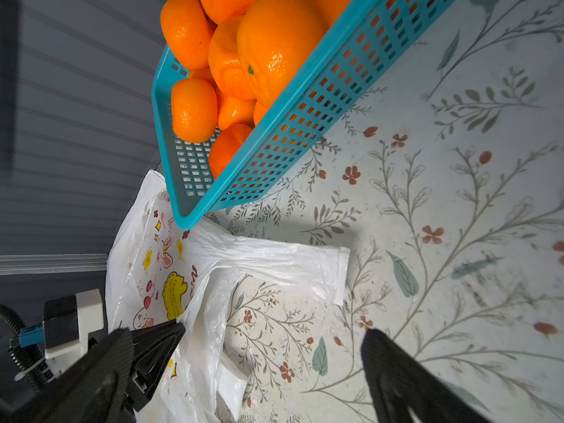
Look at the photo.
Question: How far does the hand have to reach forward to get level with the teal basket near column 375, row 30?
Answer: 13.0 cm

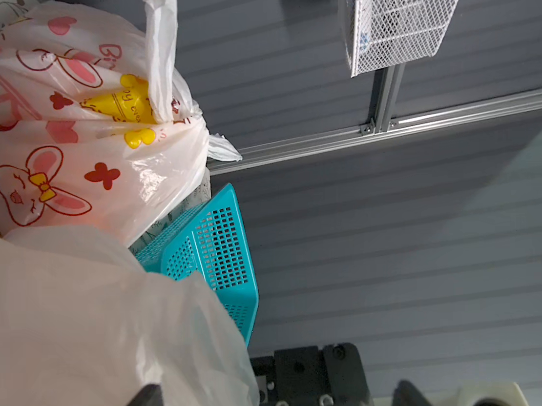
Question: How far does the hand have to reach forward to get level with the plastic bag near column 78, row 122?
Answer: 21.8 cm

